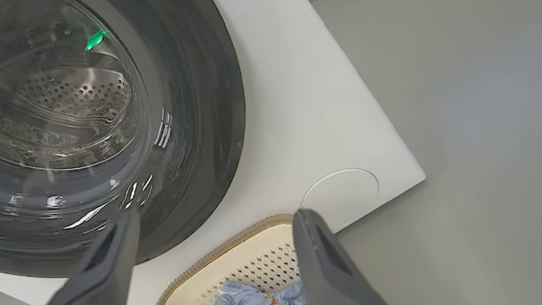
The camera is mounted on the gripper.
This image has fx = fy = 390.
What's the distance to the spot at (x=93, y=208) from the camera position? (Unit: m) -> It's roughly 0.45 m from the lens.
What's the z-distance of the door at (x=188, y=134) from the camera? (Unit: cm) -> I'd estimate 38 cm.
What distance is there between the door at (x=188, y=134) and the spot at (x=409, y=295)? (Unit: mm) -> The distance is about 331 mm.
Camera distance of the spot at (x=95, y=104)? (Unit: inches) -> Around 17 in.
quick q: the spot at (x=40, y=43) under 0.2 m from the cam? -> No
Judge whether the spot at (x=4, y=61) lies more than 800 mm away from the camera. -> No
